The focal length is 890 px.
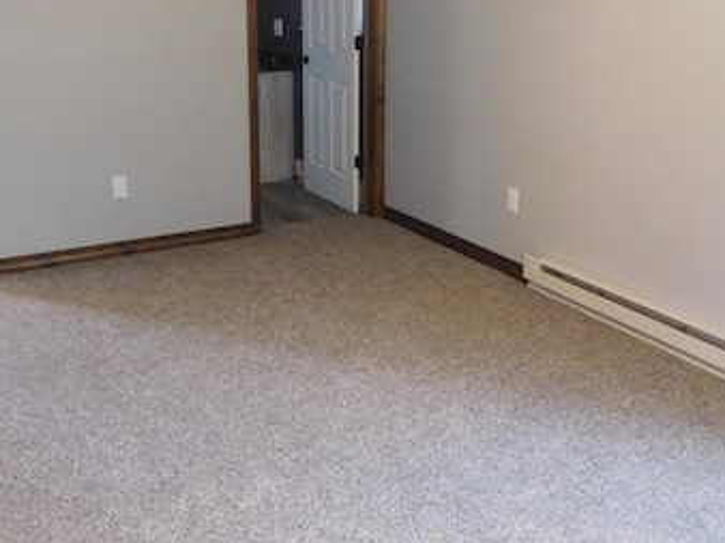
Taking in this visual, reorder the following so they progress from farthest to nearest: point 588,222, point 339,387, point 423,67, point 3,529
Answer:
1. point 423,67
2. point 588,222
3. point 339,387
4. point 3,529

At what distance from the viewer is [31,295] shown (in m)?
4.14

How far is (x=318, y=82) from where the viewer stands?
5.67m

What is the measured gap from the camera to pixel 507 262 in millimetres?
4447

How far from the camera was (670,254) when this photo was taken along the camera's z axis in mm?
3572

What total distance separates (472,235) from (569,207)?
746 mm

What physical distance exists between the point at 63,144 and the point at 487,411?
8.45 ft

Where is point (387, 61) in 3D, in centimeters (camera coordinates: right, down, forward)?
(14, -121, 505)

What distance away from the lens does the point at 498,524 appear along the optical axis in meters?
2.54

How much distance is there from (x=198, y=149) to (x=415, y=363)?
1.98 meters

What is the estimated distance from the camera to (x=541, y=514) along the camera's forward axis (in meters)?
2.59

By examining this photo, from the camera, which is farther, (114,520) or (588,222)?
(588,222)

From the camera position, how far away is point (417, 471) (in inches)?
109

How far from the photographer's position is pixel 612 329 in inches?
150

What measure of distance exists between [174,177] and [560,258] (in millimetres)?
2067

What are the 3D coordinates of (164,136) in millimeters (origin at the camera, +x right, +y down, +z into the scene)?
(-1065, -725, 4658)

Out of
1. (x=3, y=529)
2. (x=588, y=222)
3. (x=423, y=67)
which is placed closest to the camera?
(x=3, y=529)

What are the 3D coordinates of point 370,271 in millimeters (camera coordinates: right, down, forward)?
(33, -6, 4499)

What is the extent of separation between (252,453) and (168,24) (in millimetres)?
2566

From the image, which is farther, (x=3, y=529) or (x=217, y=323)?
(x=217, y=323)

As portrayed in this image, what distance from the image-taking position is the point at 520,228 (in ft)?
14.2

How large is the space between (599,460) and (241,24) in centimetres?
297
